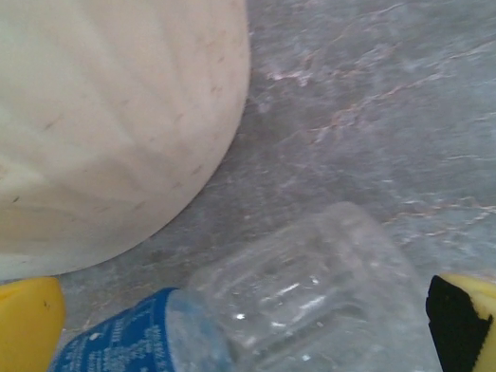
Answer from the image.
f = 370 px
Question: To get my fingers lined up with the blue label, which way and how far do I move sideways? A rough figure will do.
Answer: 3 cm left

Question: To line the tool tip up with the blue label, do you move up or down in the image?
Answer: down

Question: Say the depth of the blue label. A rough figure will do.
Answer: roughly 11 cm

